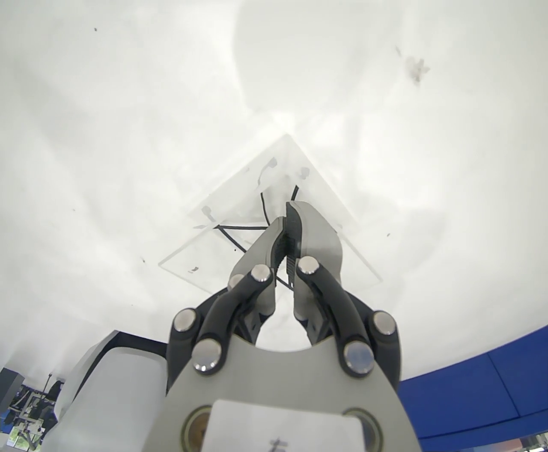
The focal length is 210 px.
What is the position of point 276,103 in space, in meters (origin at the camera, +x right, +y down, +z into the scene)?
(0.000, -0.054, 0.097)

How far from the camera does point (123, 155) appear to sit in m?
0.115

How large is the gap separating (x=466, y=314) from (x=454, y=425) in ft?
1.233

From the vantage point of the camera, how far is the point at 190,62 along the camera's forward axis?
0.088m

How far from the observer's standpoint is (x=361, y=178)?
0.121 metres

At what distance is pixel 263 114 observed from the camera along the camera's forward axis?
0.100 meters

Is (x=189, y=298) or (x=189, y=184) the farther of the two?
(x=189, y=298)

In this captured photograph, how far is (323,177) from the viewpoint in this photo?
121 mm

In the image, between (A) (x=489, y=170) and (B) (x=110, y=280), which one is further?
(B) (x=110, y=280)

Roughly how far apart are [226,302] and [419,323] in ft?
0.874

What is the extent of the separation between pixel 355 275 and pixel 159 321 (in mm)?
239

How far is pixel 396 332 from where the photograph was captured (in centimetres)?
6.8

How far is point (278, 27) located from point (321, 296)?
108 millimetres

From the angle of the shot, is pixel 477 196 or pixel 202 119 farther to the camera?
pixel 477 196

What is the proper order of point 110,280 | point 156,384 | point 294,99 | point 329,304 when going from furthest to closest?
point 156,384
point 110,280
point 294,99
point 329,304

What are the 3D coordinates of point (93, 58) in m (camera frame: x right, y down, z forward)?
(-0.085, -0.073, 0.086)

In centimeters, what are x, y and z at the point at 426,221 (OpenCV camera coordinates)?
(10.3, 0.3, 14.0)

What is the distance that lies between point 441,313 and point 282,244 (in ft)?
0.762

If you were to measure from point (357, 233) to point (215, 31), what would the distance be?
0.459ft

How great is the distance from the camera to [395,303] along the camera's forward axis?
0.208 m

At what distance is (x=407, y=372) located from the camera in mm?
379

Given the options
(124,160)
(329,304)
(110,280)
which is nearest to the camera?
(329,304)

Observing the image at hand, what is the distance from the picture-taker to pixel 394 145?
0.108 meters
